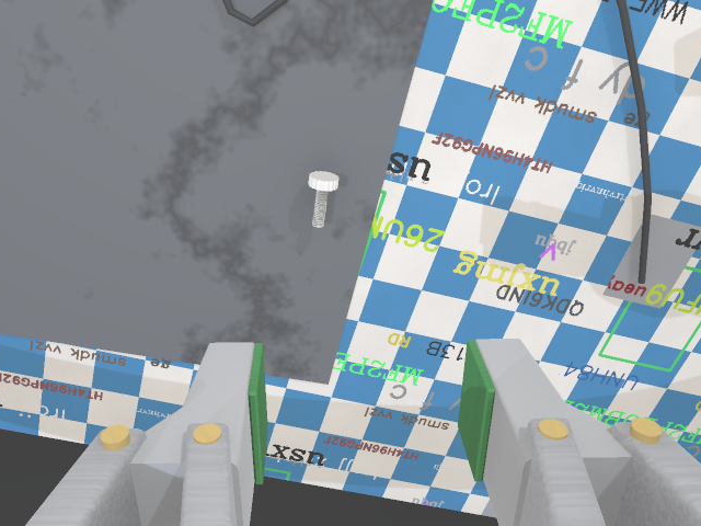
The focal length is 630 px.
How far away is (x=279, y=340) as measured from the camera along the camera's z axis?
0.350 metres

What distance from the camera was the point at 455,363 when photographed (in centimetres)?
36.7

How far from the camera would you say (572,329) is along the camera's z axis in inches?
14.22

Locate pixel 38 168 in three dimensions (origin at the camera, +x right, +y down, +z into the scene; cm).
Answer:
(-15.0, -4.6, 29.4)

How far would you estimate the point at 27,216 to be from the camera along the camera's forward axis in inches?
12.02

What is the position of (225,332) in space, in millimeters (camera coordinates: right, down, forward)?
(-70, 39, 345)

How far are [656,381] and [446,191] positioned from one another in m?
0.183

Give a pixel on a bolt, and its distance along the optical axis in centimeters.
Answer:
(321, 196), 30.2 centimeters

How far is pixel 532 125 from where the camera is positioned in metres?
0.305

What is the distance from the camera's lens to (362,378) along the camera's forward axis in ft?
1.205

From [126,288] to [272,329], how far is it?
8.1cm

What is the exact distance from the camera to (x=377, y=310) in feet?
1.137

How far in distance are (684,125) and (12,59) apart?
12.32 inches

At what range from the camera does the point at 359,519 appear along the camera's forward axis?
0.801 m

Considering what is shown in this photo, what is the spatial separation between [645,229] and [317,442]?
22.1 centimetres
